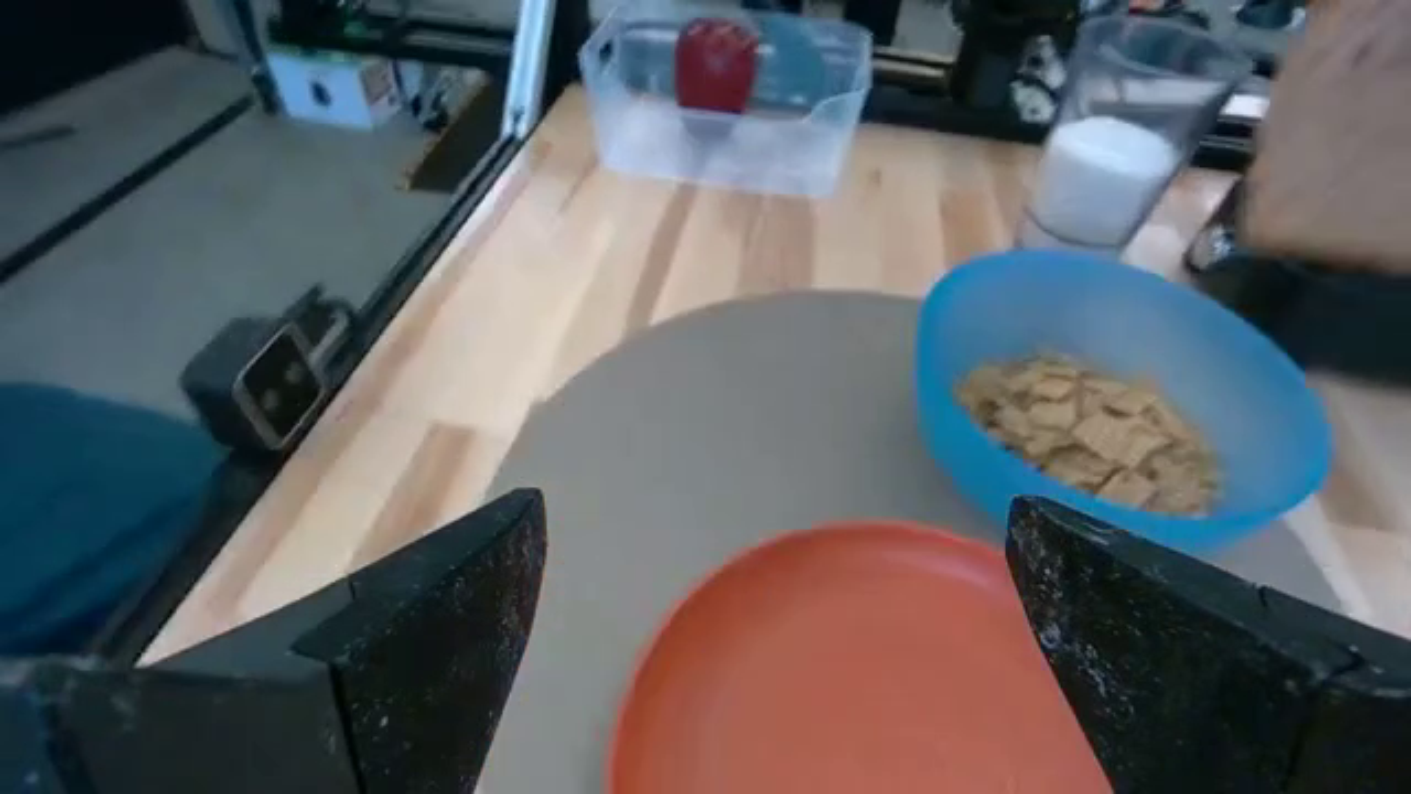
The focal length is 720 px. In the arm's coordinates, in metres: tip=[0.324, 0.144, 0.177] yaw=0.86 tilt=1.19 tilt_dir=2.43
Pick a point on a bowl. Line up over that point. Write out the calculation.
Bowl: pixel (1125, 420)
Where the gripper would land: below the image
Gap right in the image ≈ 0.183 m
Gap up in the image ≈ 0.175 m
Image right, in the arm's axes = (cos(yaw), sin(yaw)) = (cos(0.86), sin(0.86)) = (0.652, 0.758)
Image up, in the arm's axes = (-sin(yaw), cos(yaw)) = (-0.758, 0.652)
Move = gap right · image right + gap up · image up = 0.183 · (0.652, 0.758) + 0.175 · (-0.758, 0.652) = (-0.013, 0.253) m
New position = tip + move = (0.324, 0.144) + (-0.013, 0.253) = (0.311, 0.397) m
Distance to move = √((-0.013)² + 0.253²) = 0.253 m
Already lined up (within 0.02 m)? 0.253 ≥ 0.02, so no
